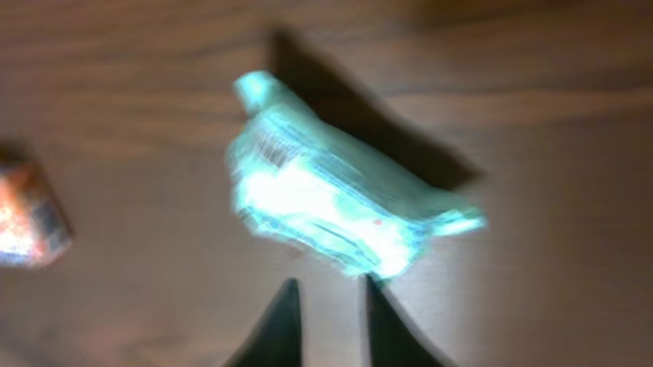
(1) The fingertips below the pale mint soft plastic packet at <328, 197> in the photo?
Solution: Yes
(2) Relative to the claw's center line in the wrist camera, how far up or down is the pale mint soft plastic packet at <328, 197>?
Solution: Up: 0.2 inches
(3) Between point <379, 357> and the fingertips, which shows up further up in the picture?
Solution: The fingertips
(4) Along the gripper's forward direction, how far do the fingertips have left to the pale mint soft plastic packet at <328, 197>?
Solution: Approx. 2.2 inches
